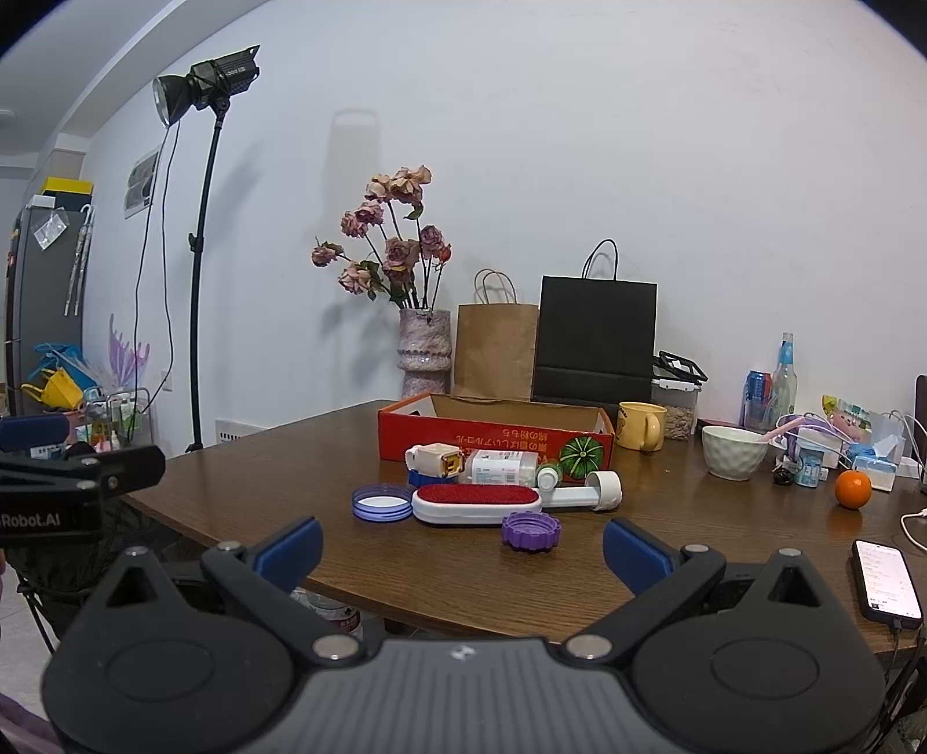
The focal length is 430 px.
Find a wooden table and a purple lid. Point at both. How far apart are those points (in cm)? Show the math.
Wooden table: at (441, 567), depth: about 33.7 cm
Purple lid: at (530, 530), depth: about 36.9 cm
Offset across the image: about 8.1 cm
Depth offset = 36.9 - 33.7 = 3.2 cm
Distance = sqrt(offset across the image^2 + depth offset^2) = sqrt(8.1^2 + 3.2^2) = 8.7 cm
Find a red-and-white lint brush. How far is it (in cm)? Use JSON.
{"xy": [477, 502], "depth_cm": 41.2}
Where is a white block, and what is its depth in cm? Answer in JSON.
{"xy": [435, 457], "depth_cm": 48.3}
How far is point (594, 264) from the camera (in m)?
0.934
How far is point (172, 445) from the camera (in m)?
1.608
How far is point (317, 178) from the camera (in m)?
1.145
